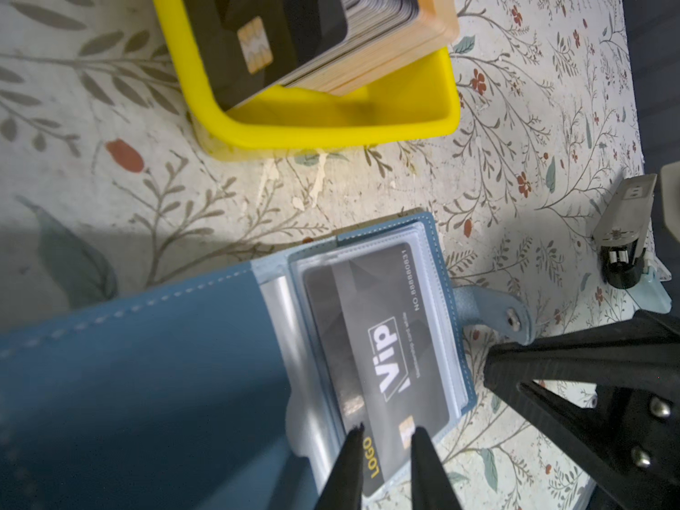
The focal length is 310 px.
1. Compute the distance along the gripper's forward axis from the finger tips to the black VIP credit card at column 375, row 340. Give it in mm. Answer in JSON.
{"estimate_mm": 30}
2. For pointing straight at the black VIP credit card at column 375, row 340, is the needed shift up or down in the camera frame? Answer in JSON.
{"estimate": "up"}
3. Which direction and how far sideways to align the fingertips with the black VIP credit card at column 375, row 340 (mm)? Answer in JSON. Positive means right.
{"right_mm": -3}
